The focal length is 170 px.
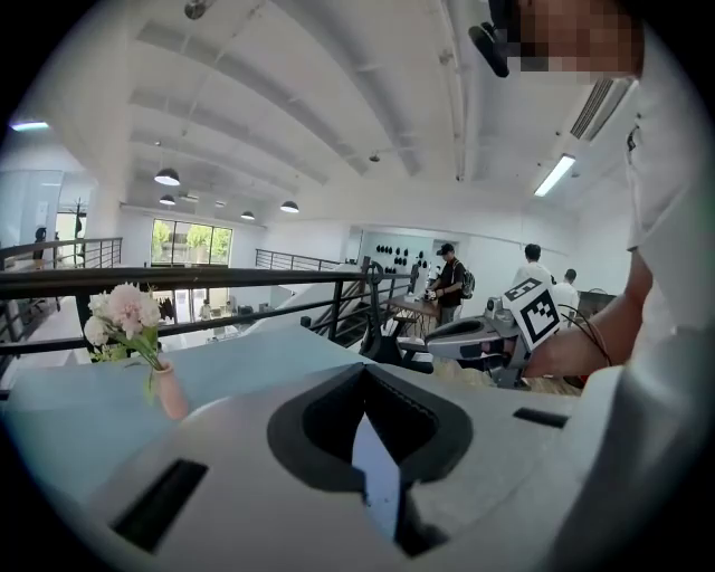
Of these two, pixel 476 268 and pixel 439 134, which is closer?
pixel 439 134

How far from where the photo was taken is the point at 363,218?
4601 millimetres

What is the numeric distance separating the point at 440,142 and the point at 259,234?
6.925 metres

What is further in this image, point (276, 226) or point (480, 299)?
point (276, 226)

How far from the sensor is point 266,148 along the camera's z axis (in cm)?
318.8

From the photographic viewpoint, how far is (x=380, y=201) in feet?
14.338

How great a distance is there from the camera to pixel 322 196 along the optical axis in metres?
5.211

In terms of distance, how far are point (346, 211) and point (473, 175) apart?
348.5 cm

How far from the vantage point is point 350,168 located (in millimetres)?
4270

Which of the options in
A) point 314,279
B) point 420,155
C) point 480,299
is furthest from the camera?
point 480,299

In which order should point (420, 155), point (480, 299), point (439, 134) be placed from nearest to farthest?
point (439, 134) → point (420, 155) → point (480, 299)

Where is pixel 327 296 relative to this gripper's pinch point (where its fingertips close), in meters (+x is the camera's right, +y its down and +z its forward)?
(-0.654, 0.244, 3.267)

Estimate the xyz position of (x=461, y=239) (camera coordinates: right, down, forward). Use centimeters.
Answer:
(300.8, -125.0, 447.0)

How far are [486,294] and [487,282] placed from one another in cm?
29.8

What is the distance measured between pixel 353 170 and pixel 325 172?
980 mm

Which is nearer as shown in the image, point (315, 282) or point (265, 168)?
point (315, 282)

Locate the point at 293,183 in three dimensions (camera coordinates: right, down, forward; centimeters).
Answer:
(-233.9, -345.9, 523.6)

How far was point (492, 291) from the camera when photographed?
344.4 centimetres

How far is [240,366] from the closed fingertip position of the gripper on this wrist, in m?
0.559

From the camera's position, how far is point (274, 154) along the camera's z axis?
342.4 centimetres

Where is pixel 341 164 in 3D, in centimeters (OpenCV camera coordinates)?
(-51.7, -328.1, 416.0)

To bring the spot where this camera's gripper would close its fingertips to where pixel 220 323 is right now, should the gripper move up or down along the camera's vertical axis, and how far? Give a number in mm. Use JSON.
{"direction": "down", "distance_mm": 134}

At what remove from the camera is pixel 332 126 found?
2.742 m

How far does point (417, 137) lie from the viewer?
261.9cm

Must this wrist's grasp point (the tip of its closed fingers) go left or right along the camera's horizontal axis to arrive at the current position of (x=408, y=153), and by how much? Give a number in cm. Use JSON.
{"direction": "right", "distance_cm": 107.2}

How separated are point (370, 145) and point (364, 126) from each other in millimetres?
624

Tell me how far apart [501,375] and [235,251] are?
8.162 metres
